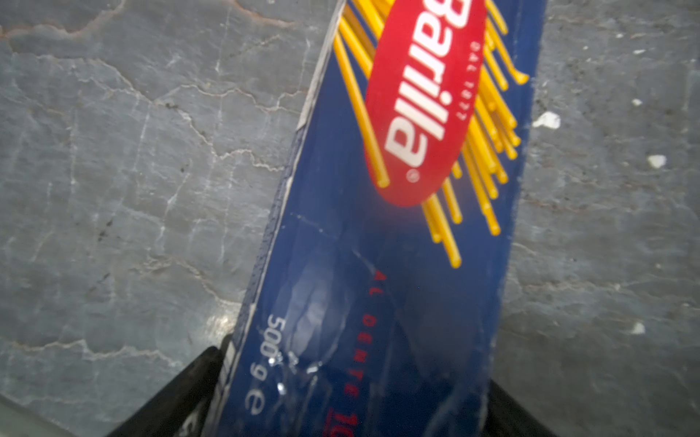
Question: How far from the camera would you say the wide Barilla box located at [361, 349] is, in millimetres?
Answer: 63 mm

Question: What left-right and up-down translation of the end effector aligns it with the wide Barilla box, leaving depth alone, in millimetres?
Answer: Right: 8 mm, then up: 31 mm

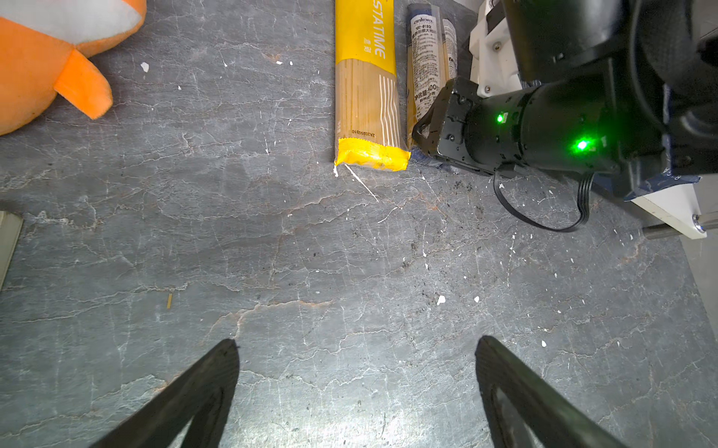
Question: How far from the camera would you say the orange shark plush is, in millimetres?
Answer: 186 mm

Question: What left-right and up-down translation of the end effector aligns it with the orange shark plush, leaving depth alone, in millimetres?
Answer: Left: 210 mm, then up: 114 mm

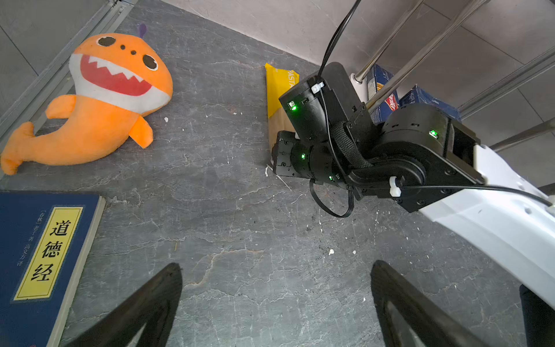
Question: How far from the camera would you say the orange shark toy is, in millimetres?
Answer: 267 mm

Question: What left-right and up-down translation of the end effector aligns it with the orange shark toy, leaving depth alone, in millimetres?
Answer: Left: 213 mm, then up: 72 mm

